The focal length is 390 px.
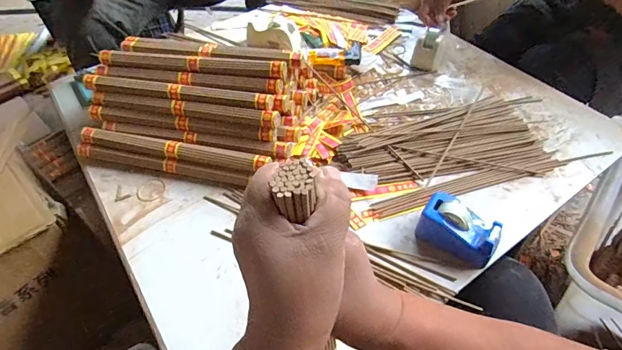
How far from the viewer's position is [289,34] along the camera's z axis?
2.652 ft

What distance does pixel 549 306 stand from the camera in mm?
505

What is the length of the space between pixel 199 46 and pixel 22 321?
569mm

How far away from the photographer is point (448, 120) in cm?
66.8

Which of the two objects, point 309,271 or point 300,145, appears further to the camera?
point 300,145

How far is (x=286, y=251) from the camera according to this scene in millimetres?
204

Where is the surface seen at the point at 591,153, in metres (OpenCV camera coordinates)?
(0.447, -0.034, 0.622)

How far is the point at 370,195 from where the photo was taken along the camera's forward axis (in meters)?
0.59

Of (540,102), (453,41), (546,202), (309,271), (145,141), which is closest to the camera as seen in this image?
(309,271)

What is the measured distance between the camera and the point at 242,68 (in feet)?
2.04

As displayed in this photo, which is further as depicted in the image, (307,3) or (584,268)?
(307,3)

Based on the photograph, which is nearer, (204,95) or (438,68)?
(204,95)

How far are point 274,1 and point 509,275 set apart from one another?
2.717 feet

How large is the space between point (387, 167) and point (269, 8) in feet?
1.91

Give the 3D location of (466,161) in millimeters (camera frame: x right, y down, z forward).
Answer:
(243, -21, 611)

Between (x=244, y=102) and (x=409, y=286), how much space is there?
1.168ft

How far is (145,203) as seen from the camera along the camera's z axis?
59.4cm

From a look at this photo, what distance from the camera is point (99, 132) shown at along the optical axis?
25.12 inches

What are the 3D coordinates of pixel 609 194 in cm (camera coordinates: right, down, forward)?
(56.4, 3.6, 73.9)

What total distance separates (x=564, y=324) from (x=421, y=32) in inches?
26.21

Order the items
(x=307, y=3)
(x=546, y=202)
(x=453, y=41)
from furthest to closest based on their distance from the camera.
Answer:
(x=307, y=3)
(x=453, y=41)
(x=546, y=202)

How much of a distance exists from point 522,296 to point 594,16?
658 mm

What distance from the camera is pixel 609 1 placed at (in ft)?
2.29
